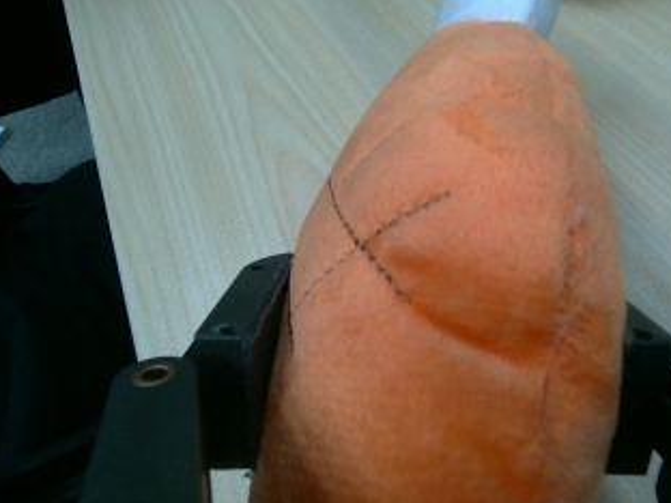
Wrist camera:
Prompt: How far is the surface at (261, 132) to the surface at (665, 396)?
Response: ~14.9 cm

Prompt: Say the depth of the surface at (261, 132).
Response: ~17.7 cm

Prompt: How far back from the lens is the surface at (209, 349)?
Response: ~7.1 cm

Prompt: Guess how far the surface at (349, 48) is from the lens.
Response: ~18.5 cm

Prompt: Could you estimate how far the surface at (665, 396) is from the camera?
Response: ~6.9 cm

